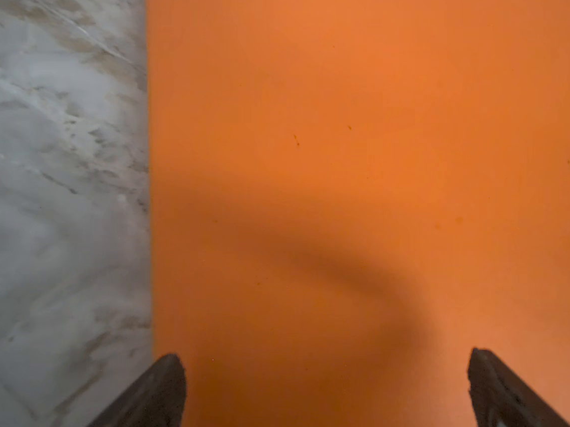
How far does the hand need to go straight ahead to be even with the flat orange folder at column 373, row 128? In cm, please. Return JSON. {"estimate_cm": 6.5}
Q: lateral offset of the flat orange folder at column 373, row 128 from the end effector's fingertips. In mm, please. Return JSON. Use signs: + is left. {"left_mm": -20}
